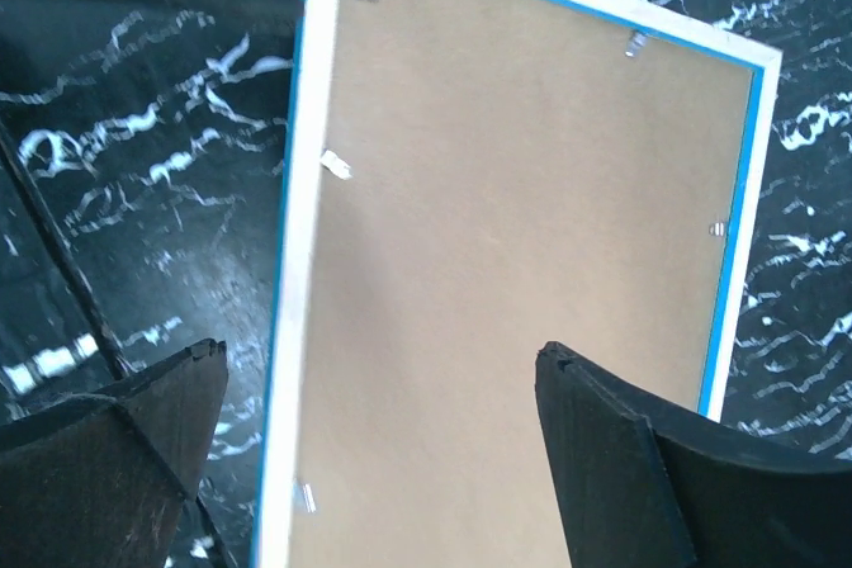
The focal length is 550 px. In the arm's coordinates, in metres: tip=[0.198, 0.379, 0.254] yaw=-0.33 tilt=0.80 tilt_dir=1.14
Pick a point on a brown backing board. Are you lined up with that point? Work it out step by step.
Brown backing board: at (540, 150)
Going straight down, the gripper lands at: (355, 290)
Gap right in the picture ≈ 0.126 m
Gap up in the picture ≈ 0.091 m
Picture right, in the arm's axes = (cos(yaw), sin(yaw)) = (cos(-0.33), sin(-0.33)) = (0.946, -0.324)
Picture up, in the arm's axes = (-sin(yaw), cos(yaw)) = (0.324, 0.946)
Move = gap right * picture right + gap up * picture up = 0.126 * (0.946, -0.324) + 0.091 * (0.324, 0.946) = (0.149, 0.045) m
New position = tip + move = (0.198, 0.379) + (0.149, 0.045) = (0.347, 0.424) m
Distance to move = sqrt(0.149^2 + 0.045^2) = 0.156 m
Lined up (within 0.02 m)? 0.156 >= 0.02, so no
